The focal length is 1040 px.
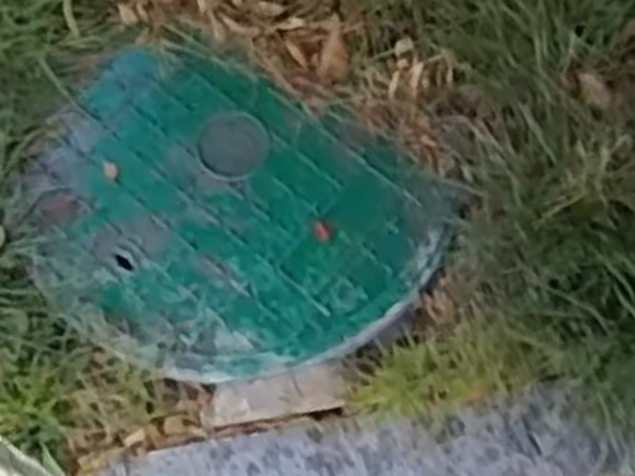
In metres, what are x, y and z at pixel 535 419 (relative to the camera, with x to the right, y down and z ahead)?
(0.311, 0.260, 1.474)

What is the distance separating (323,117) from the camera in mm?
1571

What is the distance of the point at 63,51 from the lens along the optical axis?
5.336 feet

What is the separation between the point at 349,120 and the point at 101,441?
59.2cm

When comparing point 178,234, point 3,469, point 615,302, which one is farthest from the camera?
point 178,234

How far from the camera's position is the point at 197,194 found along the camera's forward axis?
155.8 centimetres

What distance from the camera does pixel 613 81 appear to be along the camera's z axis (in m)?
1.53

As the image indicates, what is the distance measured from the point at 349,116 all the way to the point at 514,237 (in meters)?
0.32

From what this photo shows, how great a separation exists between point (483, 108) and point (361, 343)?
1.315 ft

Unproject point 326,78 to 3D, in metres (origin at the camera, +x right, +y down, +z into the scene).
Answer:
(0.014, -0.247, 1.609)

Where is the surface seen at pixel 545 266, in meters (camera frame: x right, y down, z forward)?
(0.316, 0.040, 1.433)

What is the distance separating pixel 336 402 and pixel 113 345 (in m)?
0.33

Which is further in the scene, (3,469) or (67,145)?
(67,145)

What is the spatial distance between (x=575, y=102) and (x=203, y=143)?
559 millimetres

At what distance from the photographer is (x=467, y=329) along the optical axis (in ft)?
4.74

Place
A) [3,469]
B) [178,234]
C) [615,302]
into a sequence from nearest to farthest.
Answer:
1. [3,469]
2. [615,302]
3. [178,234]

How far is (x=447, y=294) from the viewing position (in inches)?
58.48

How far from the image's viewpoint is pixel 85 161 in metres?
1.58

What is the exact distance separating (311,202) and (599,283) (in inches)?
16.88

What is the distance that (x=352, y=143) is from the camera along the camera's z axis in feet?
5.10

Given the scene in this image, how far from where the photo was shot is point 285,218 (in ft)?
5.04

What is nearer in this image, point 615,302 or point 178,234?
point 615,302

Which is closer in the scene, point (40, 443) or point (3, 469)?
point (3, 469)
